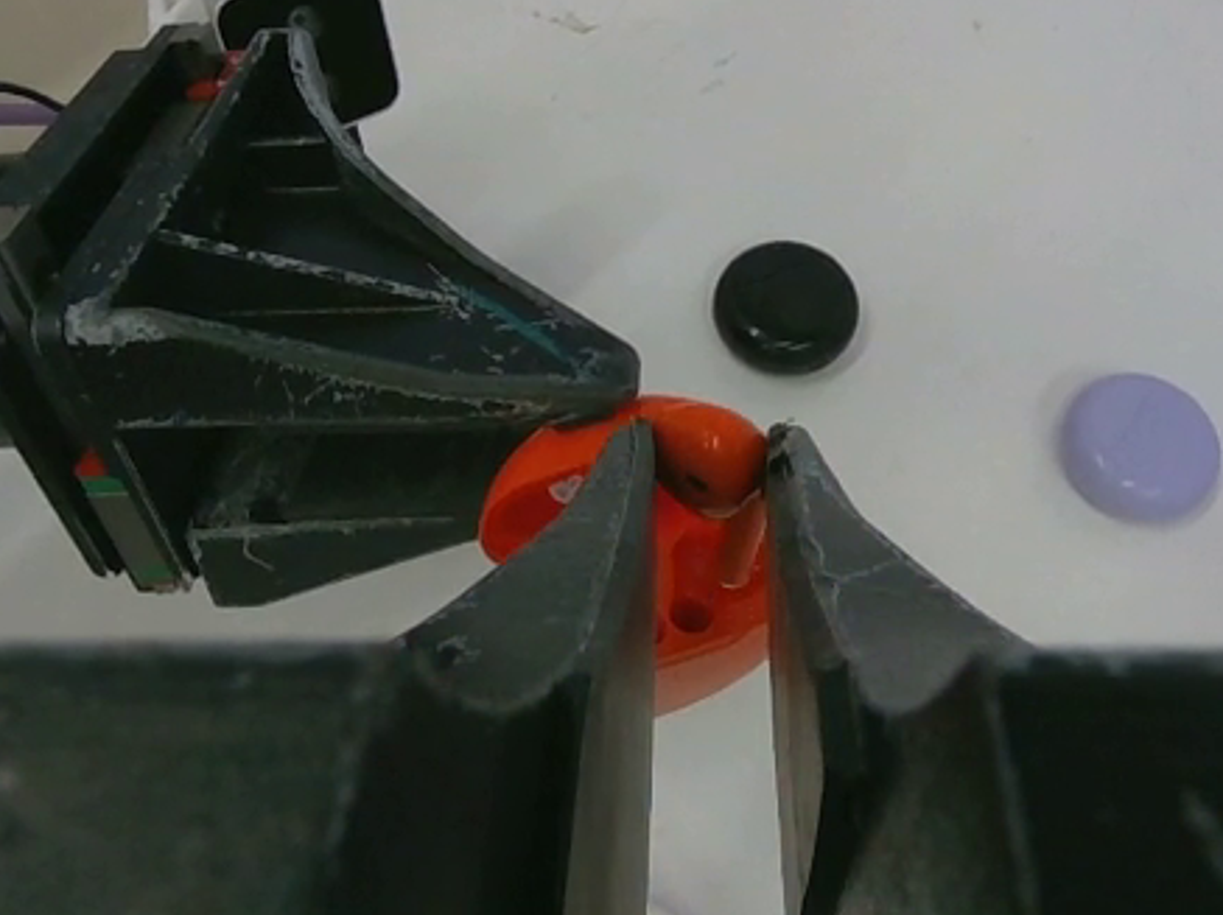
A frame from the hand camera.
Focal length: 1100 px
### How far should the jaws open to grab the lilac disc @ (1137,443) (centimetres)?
about 4.7 cm

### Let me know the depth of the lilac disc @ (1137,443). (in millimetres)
about 338 mm

